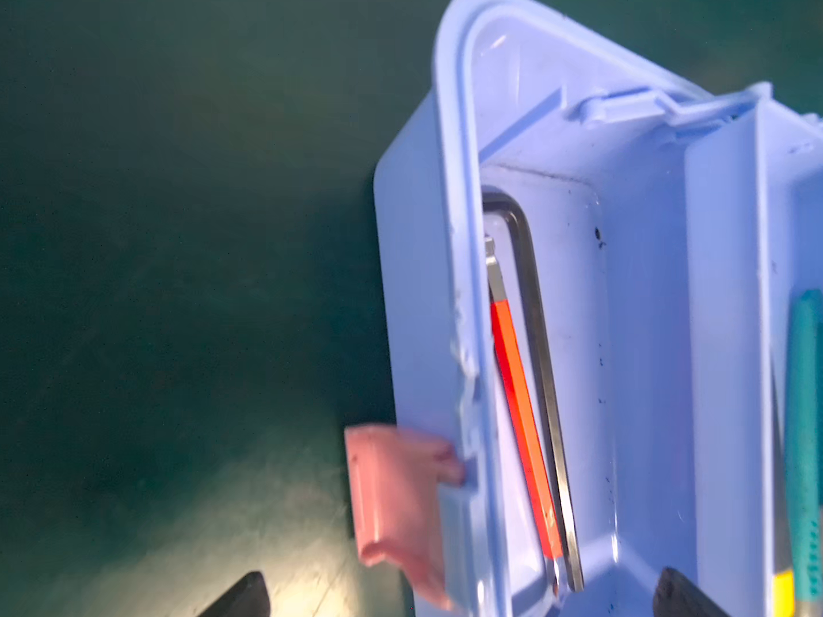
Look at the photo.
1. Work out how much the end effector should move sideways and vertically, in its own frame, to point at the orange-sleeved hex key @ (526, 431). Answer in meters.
right 0.033 and down 0.025
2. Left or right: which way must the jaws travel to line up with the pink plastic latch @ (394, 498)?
left
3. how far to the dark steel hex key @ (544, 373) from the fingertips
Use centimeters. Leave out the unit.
11.6
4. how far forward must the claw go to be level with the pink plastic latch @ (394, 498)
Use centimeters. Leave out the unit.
3.8
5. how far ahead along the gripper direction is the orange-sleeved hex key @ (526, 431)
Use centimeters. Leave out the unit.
8.8
